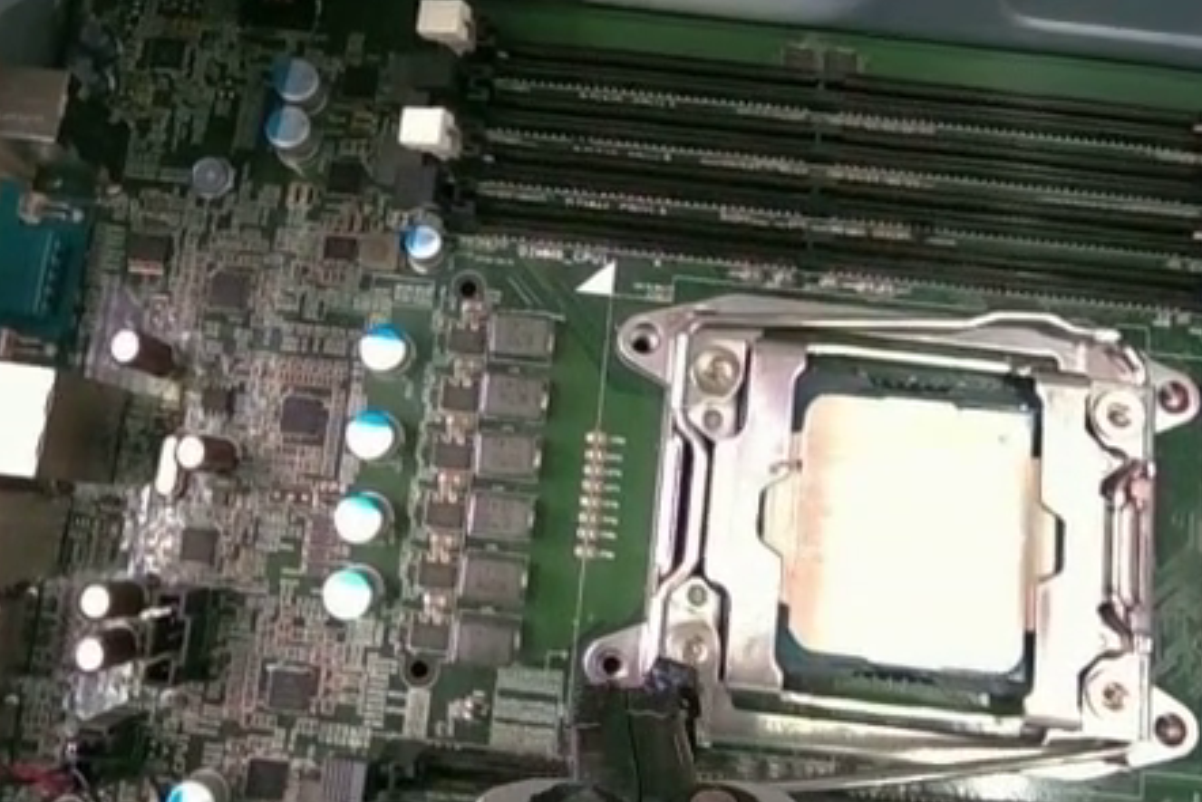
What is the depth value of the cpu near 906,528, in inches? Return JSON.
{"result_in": 7.1}
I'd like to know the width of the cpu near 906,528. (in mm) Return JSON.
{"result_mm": 45}
